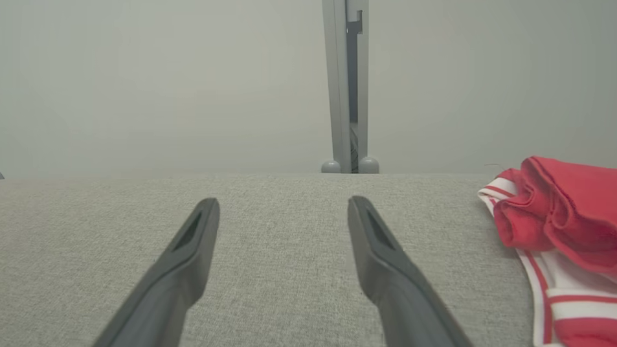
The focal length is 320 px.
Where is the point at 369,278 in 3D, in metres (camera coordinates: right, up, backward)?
(0.015, -0.027, -0.084)

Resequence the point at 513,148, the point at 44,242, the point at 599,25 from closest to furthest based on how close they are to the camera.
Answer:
the point at 44,242 → the point at 599,25 → the point at 513,148

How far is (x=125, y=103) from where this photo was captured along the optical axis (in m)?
0.644

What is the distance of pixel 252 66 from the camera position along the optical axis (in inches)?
22.55

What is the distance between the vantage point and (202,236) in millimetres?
84

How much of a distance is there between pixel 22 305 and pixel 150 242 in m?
0.091

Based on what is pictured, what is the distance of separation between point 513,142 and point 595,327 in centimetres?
51.2

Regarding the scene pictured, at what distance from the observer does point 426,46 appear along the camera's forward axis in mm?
527

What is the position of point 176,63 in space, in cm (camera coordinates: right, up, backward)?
(-25.1, 21.0, -58.8)

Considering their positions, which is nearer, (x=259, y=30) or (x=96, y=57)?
(x=259, y=30)

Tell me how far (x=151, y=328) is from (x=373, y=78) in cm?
55.9

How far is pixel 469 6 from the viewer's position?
19.35 inches

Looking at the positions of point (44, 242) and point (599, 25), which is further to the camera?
point (599, 25)

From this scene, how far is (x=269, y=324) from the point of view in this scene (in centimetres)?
17.2

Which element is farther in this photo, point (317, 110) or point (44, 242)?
point (317, 110)

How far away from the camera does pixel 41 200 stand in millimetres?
345

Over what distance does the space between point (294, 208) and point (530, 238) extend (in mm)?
165

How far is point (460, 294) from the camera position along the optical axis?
0.607 ft

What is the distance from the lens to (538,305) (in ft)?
0.554

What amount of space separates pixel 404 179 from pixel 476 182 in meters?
0.062

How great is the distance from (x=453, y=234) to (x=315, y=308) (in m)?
0.116

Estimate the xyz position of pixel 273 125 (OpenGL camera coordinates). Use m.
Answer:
(-0.069, 0.094, -0.621)

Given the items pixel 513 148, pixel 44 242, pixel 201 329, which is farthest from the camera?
pixel 513 148
